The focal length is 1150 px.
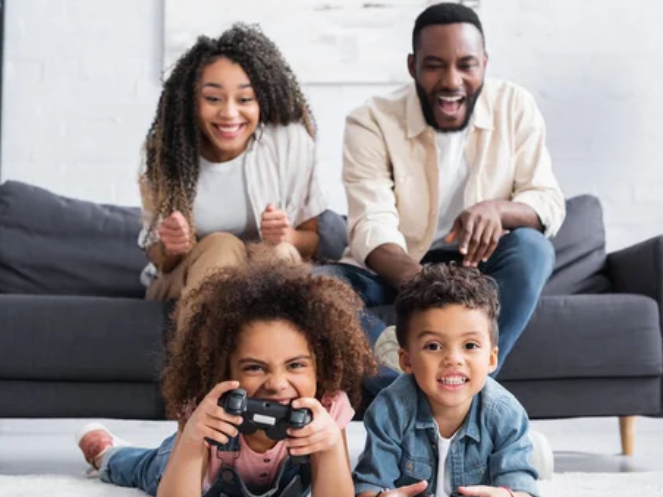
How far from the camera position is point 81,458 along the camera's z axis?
9.45ft

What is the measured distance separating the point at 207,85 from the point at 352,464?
2.82ft

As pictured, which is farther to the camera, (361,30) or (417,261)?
(361,30)

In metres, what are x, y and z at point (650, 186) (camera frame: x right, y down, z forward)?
(1.01, -0.19, 3.61)

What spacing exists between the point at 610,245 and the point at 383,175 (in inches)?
56.6

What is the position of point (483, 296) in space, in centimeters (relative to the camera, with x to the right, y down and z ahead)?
(21, 7, 156)

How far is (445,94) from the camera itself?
7.58 ft

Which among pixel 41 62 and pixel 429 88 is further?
pixel 41 62

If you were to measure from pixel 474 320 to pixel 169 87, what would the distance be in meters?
1.16

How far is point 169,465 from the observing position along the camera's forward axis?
1.50 m

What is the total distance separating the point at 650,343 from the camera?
239 centimetres

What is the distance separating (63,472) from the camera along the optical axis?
251 cm

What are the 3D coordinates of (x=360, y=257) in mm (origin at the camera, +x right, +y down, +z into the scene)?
(56, 17, 2257)

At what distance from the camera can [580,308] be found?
2.39m

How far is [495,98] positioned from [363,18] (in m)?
1.27

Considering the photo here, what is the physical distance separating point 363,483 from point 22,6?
2.54 meters

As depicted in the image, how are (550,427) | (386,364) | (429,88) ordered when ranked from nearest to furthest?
(386,364) < (429,88) < (550,427)

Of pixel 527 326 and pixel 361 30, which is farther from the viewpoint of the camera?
pixel 361 30

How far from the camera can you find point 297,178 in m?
2.45

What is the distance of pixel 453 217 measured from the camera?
2392 millimetres

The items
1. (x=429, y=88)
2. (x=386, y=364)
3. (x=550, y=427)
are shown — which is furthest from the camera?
(x=550, y=427)

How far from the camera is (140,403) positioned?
2362mm

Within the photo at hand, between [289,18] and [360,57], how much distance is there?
0.25 meters
